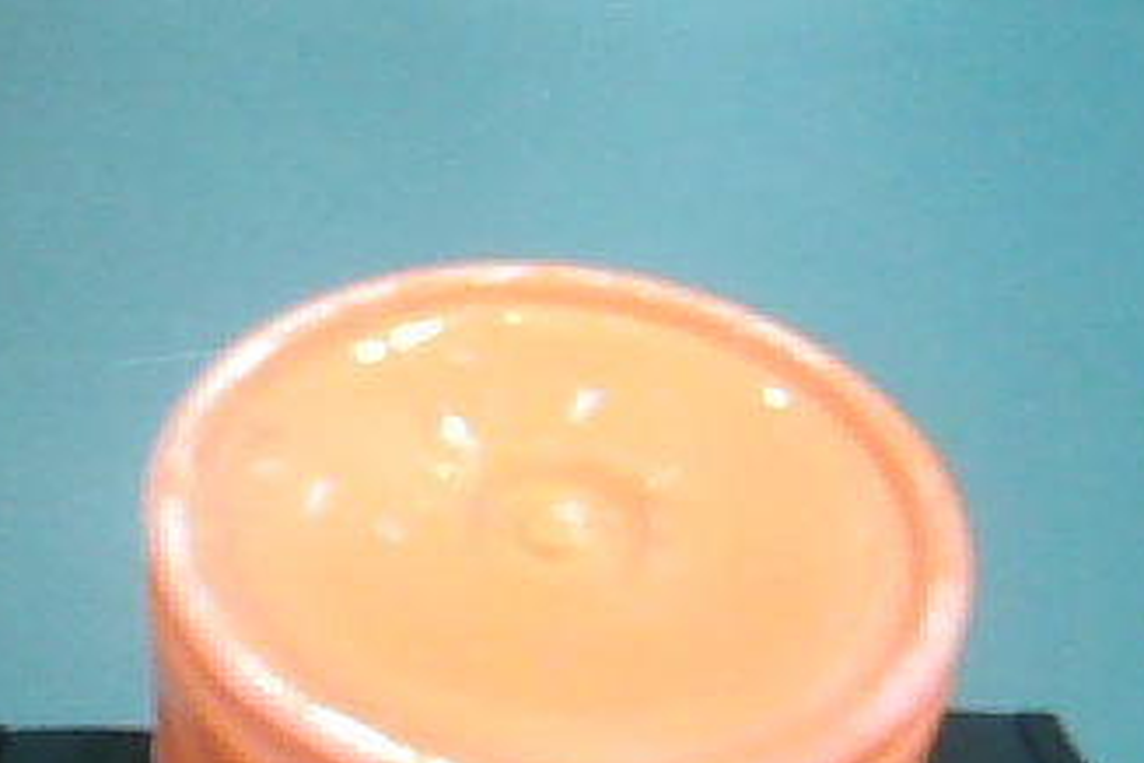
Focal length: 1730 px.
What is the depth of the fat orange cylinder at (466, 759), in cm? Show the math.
True span ≈ 4.6 cm
Edges: (159, 759), (921, 759)
Apparent span = 921 − 159 = 762 px
Distance from the camera = focal length × true span / apparent span = 1730 × 4.6 / 762 = 10.4 cm
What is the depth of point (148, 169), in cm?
157.8
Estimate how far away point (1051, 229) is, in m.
1.71
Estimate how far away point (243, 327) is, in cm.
146.9
